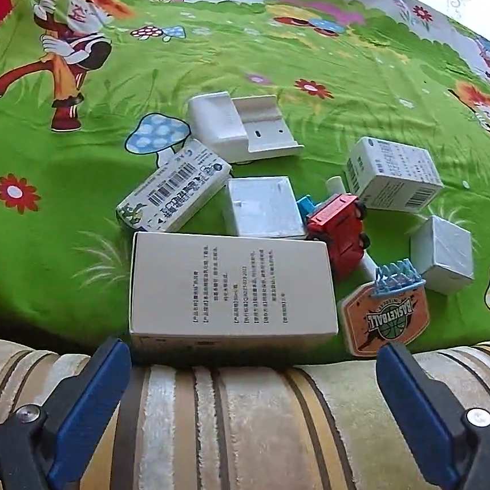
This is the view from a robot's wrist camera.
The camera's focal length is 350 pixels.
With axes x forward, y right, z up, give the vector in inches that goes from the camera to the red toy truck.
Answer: (7.8, 2.0, 0.5)
